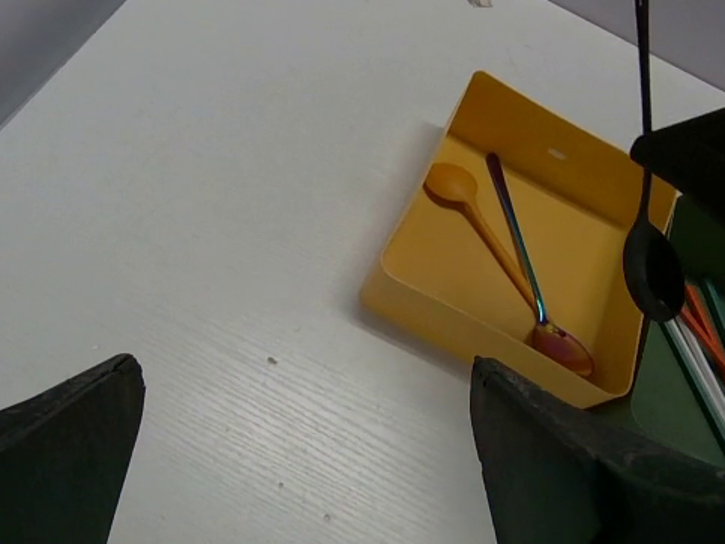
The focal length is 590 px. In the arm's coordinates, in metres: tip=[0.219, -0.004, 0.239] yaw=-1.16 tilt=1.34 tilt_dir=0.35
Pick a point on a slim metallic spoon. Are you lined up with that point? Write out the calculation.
Slim metallic spoon: pixel (526, 256)
Where the gripper would land if lowered vertically: (224, 494)
Offset right in the picture ≈ 0.222 m
Offset up in the picture ≈ 0.186 m
Picture right, in the arm's axes = (cos(yaw), sin(yaw)) = (cos(-1.16), sin(-1.16)) = (0.399, -0.917)
Picture up, in the arm's axes = (-sin(yaw), cos(yaw)) = (0.917, 0.399)
Move = offset right × picture right + offset up × picture up = 0.222 × (0.399, -0.917) + 0.186 × (0.917, 0.399) = (0.259, -0.129) m
Goal = tip + move = (0.219, -0.004) + (0.259, -0.129) = (0.478, -0.133) m
Length of the move = √(0.259² + (-0.129)²) = 0.289 m
Lined up (within 0.02 m)? 0.289 ≥ 0.02, so no
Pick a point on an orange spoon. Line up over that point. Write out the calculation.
Orange spoon: pixel (472, 208)
Where the gripper would land if lowered vertically: (224, 494)
Offset right in the picture ≈ 0.179 m
Offset up in the picture ≈ 0.223 m
Picture right, in the arm's axes = (cos(yaw), sin(yaw)) = (cos(-1.16), sin(-1.16)) = (0.399, -0.917)
Picture up, in the arm's axes = (-sin(yaw), cos(yaw)) = (0.917, 0.399)
Move = offset right × picture right + offset up × picture up = 0.179 × (0.399, -0.917) + 0.223 × (0.917, 0.399) = (0.276, -0.075) m
Goal = tip + move = (0.219, -0.004) + (0.276, -0.075) = (0.495, -0.079) m
Length of the move = √(0.276² + (-0.075)²) = 0.286 m
Lined up before the move (within 0.02 m)? 0.286 ≥ 0.02, so no
